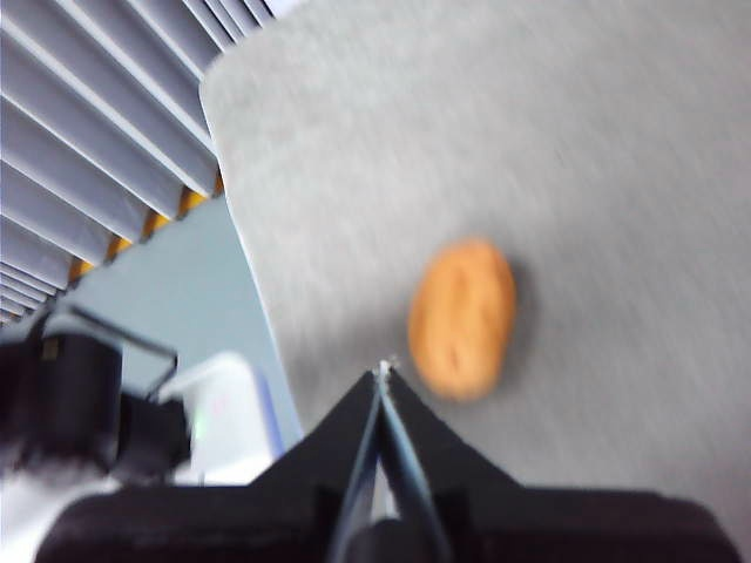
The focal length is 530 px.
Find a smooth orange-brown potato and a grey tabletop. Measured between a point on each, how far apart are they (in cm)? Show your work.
Smooth orange-brown potato: pixel (464, 318), depth ≈ 30.3 cm
Grey tabletop: pixel (610, 176), depth ≈ 36.4 cm
Difference across the image ≈ 14.3 cm
Depth difference = 36.4 - 30.3 = 6.1 cm
Distance = sqrt(difference across the image^2 + depth difference^2) = sqrt(14.3^2 + 6.1^2) = 15.5 cm
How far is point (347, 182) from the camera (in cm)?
45.0
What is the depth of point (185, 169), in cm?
148.7
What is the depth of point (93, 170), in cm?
144.9
